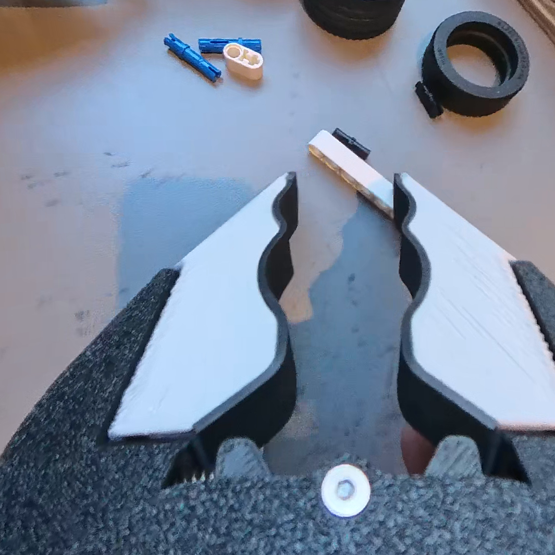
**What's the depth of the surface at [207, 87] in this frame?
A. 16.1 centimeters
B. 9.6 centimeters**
A.

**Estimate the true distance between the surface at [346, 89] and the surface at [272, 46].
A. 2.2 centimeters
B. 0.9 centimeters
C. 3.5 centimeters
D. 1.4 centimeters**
C.

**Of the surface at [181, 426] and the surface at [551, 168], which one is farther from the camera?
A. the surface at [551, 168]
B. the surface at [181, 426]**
A.

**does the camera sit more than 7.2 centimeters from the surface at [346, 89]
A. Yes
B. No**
A.

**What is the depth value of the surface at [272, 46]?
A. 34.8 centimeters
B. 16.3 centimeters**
B.

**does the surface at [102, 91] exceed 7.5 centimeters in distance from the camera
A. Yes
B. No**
A.

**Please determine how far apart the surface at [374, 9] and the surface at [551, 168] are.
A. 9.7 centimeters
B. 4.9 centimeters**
A.

